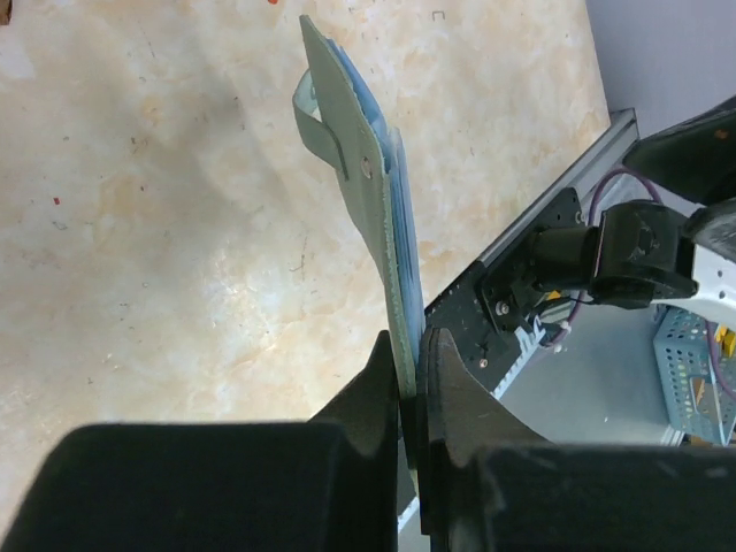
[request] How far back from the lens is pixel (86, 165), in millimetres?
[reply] I'd say 249 millimetres.
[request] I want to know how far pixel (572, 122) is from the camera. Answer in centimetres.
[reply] I'd estimate 54.6 centimetres.
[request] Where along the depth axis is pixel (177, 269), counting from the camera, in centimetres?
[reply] That's 27.8 centimetres.
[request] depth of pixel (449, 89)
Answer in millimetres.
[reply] Roughly 410 millimetres from the viewpoint.
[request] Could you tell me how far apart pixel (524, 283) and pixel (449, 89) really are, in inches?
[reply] Approximately 7.7 inches.
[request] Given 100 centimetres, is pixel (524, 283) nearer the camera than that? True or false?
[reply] True
